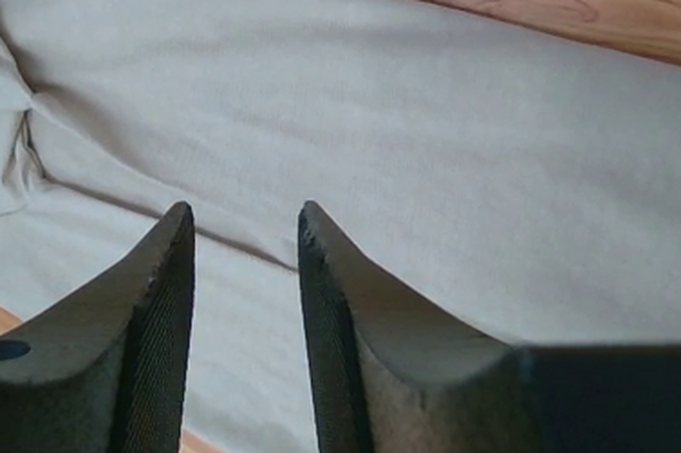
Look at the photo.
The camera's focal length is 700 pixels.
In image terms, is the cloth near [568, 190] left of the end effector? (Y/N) N
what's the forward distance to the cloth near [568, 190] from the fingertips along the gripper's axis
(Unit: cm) 4.7 centimetres in the pointing direction.
